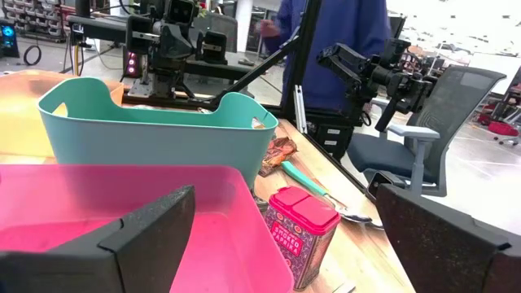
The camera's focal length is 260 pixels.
**Question:** I want to know the distance between the gripper fingertips and the tray at pixel column 75, row 198. Use centimetres. Leave out the unit.
**Answer:** 28

